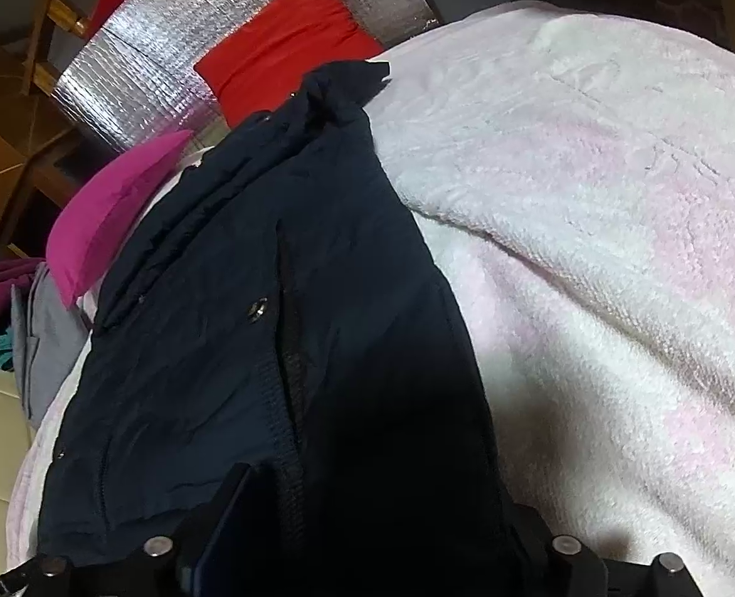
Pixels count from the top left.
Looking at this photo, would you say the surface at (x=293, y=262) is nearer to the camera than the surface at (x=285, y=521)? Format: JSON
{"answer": false}
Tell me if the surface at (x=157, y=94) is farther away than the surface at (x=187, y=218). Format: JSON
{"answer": true}
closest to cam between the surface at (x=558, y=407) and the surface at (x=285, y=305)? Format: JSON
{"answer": "surface at (x=558, y=407)"}
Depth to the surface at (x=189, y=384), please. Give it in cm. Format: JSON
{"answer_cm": 18.6}
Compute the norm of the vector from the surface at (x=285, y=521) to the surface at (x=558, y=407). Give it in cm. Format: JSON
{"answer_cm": 9.6}
